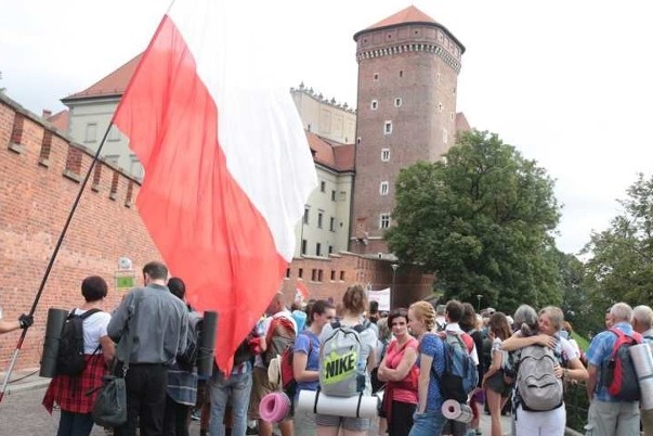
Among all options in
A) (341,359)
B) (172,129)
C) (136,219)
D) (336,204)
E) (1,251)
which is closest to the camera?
(341,359)

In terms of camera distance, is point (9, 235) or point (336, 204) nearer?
point (9, 235)

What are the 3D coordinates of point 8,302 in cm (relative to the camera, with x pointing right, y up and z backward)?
(-635, -168, -1512)

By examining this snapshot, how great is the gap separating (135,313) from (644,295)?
20.2 m

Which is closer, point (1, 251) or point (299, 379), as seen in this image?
point (299, 379)

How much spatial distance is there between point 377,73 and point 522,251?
28399 millimetres

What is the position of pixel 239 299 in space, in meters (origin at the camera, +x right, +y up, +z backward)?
(-0.69, -0.65, -5.99)

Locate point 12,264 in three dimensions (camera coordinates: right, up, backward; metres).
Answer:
(-6.33, -0.93, -15.28)

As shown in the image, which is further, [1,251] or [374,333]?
[1,251]

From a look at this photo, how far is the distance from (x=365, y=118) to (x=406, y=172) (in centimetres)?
1683

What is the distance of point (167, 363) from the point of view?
5.57 m

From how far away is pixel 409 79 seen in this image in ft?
226

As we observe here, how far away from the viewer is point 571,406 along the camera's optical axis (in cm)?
1147

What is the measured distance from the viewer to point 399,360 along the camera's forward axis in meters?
5.79

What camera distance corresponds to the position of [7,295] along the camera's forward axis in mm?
15065

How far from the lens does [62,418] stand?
6023 millimetres

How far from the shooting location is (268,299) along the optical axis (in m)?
5.90

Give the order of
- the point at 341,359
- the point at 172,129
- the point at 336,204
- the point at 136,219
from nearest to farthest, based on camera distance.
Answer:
the point at 341,359 < the point at 172,129 < the point at 136,219 < the point at 336,204

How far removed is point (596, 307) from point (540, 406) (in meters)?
26.5

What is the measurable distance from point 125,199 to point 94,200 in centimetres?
183

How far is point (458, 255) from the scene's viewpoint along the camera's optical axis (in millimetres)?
49561

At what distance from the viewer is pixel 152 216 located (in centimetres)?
594

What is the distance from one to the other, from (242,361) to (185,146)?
2309mm
